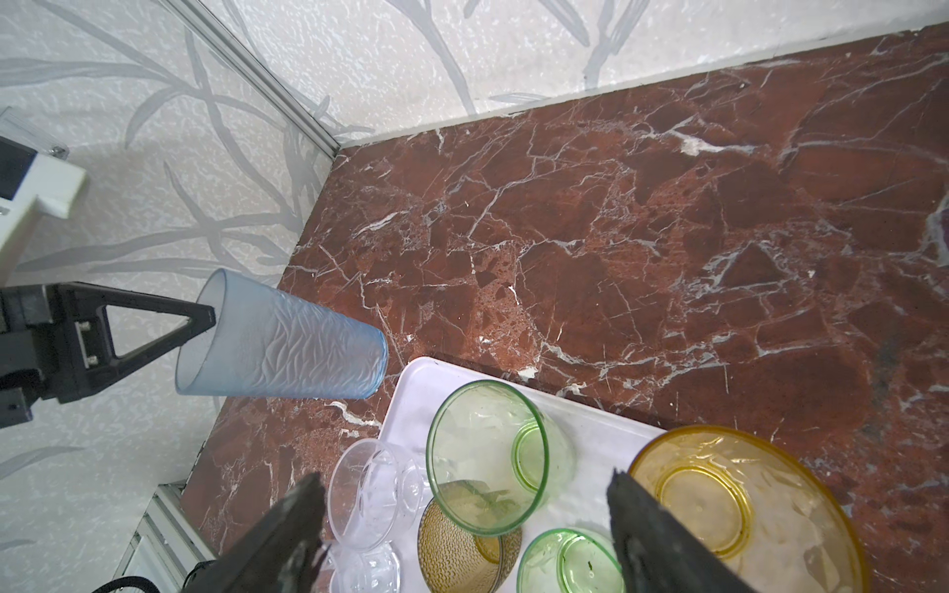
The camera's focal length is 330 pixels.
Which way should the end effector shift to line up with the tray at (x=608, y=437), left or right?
For alignment with the tray, the direction of travel is right.
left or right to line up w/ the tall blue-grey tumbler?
Measured against the claw, the tall blue-grey tumbler lies left.
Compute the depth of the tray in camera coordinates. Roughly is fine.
Looking through the camera, the tray is about 30 cm away.
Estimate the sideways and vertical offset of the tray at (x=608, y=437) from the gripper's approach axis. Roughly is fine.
In the gripper's frame, pointing the fingers straight at the tray at (x=608, y=437) calls for a shift of 13 cm to the right and 15 cm down.
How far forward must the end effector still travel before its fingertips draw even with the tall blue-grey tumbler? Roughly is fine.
Along the gripper's pointing direction, the tall blue-grey tumbler lies ahead of the fingertips by 14 cm.
